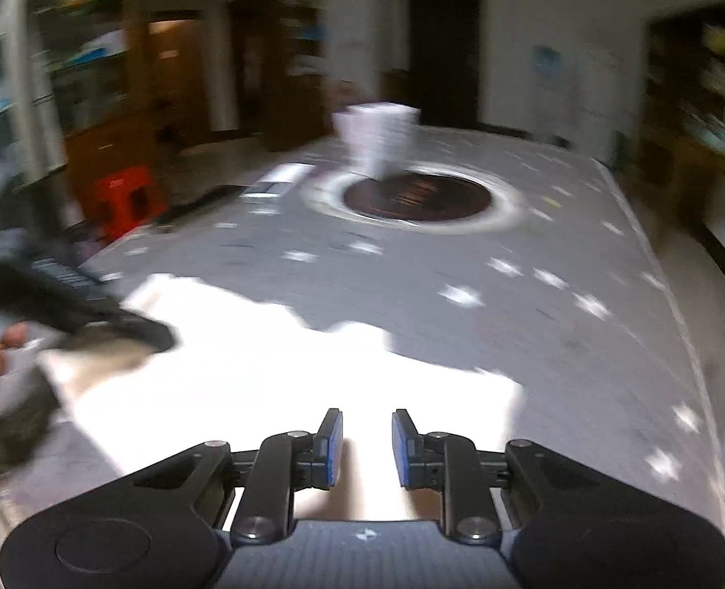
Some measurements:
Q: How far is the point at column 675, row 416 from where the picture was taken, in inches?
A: I'd estimate 7.5 inches.
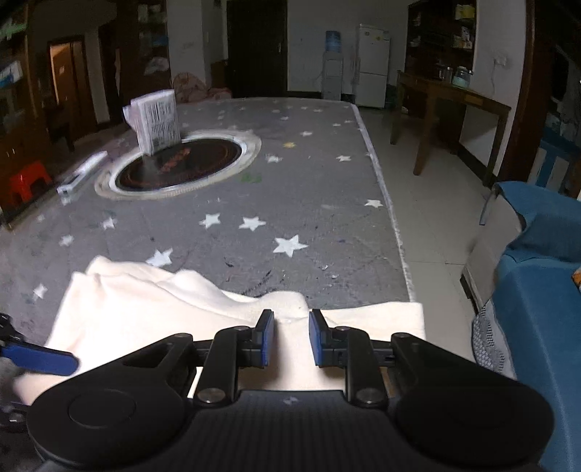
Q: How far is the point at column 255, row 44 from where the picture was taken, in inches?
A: I'd estimate 137.8 inches.
